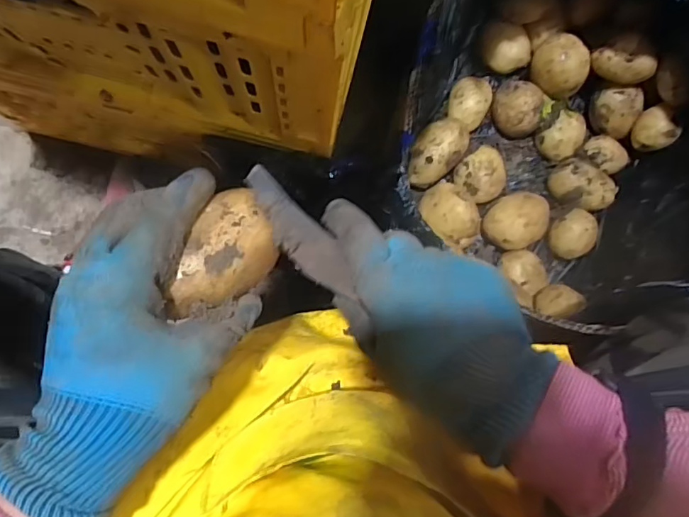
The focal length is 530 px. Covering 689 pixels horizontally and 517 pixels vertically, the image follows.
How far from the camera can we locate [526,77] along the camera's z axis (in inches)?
29.79

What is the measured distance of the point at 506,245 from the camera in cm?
68.7

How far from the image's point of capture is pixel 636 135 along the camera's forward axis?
0.71m

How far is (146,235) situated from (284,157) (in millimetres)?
286

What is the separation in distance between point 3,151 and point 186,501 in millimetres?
617

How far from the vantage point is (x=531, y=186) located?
29.09 inches

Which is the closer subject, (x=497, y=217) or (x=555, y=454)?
(x=555, y=454)

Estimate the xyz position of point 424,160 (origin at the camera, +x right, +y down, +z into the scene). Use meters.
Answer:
(0.104, -0.127, 0.681)

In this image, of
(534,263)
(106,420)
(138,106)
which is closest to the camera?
(106,420)

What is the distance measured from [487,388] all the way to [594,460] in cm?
5.4

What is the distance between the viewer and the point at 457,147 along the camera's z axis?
2.236 feet

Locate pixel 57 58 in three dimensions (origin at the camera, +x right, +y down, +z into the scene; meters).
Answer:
(-0.235, -0.164, 0.438)

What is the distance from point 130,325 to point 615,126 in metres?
0.72

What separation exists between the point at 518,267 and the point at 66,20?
55.0cm

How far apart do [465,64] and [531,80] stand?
0.10 m

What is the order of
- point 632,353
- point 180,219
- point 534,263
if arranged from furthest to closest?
point 534,263 → point 632,353 → point 180,219

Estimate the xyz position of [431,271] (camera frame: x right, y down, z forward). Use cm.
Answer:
(4.6, 0.7, 27.9)

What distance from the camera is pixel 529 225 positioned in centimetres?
67.1

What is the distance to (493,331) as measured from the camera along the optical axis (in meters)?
0.26

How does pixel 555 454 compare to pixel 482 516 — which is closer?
pixel 555 454

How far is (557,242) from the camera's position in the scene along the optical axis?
28.28 inches

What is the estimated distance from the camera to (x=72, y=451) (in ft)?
0.75

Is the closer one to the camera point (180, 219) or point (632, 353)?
point (180, 219)
